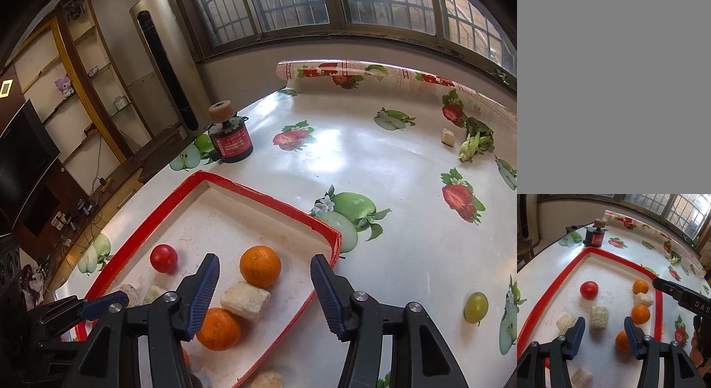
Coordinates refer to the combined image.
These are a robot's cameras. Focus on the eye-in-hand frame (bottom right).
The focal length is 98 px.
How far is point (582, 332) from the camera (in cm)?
10.1
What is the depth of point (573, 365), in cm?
11.2
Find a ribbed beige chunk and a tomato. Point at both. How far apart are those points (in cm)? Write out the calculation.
Ribbed beige chunk: pixel (598, 320), depth ~ 13.8 cm
Tomato: pixel (588, 290), depth ~ 16.3 cm
Gap across the image ~ 4.7 cm
Depth gap = 16.3 - 13.8 = 2.5 cm
Total distance = sqrt(gap across the image**2 + depth gap**2) = sqrt(4.7**2 + 2.5**2) = 5.3 cm
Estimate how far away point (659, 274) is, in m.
0.29
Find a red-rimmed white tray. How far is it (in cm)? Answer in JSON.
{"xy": [558, 285], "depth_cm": 16.3}
